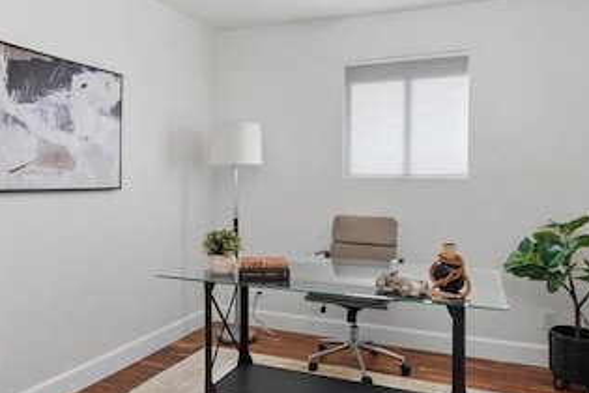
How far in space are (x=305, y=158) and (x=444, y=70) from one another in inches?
51.0

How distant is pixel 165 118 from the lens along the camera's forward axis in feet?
13.0

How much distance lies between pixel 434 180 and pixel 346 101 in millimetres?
957

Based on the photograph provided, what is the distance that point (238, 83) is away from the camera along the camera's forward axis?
458 centimetres

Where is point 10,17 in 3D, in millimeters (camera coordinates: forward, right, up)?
(2581, -1510, 948)

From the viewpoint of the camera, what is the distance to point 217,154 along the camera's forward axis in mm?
4032

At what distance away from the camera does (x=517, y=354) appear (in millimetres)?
3887

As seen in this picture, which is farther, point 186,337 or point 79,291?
point 186,337

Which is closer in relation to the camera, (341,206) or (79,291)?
(79,291)

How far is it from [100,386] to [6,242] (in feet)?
3.78

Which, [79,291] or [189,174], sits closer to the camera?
[79,291]

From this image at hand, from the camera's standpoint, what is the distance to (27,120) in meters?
2.69

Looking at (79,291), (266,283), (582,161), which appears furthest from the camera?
(582,161)

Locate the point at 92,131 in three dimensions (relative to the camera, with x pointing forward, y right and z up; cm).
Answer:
(316, -129, 41)

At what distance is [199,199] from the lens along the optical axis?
177 inches

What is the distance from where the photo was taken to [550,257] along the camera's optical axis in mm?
3299

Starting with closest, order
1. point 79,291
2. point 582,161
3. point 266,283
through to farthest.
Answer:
point 266,283 < point 79,291 < point 582,161

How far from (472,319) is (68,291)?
2.85 meters

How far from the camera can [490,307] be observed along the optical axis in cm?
222

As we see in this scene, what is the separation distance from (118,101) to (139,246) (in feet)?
3.44

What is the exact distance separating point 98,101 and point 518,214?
3.04m

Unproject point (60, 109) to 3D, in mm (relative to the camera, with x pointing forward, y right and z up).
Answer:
(2903, -1375, 512)

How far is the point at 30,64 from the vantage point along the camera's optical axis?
2.69 metres
